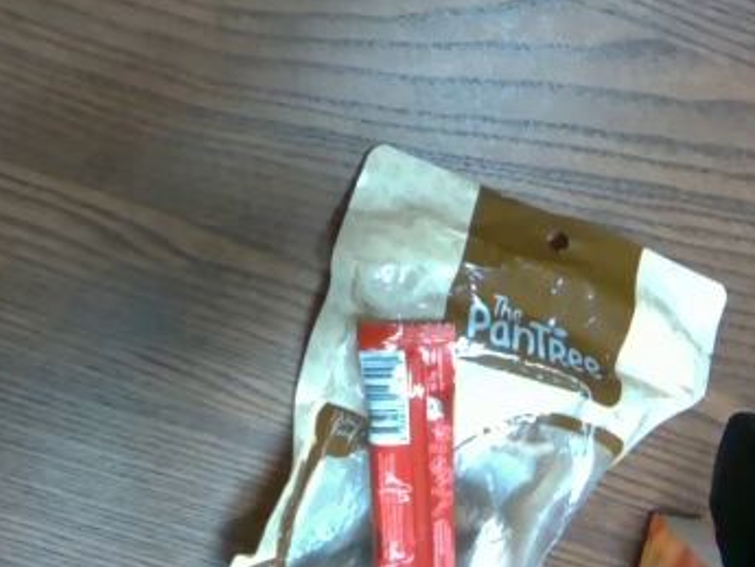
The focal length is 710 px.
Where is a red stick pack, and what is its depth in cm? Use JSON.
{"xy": [405, 349], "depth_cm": 24.4}
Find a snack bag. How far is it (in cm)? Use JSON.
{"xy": [581, 316], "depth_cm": 25.7}
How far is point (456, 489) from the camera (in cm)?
25.6
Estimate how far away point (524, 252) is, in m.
0.26
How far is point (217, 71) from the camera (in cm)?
25.5
